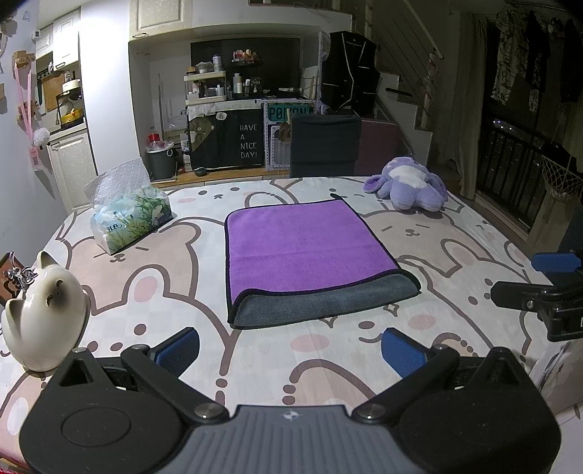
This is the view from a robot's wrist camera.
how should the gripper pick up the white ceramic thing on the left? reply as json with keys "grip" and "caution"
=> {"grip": "close gently around a sturdy part and lift slowly", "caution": "it looks smooth and breakable, so don't squeeze hard or knock it off the table edge"}
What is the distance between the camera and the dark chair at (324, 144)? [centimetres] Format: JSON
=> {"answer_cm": 135.0}
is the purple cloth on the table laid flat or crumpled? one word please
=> flat
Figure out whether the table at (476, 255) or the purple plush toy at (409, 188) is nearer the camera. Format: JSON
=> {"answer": "table"}
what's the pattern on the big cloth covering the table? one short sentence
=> it has dark line-drawn animal shapes with pinkish spots on a pale background.
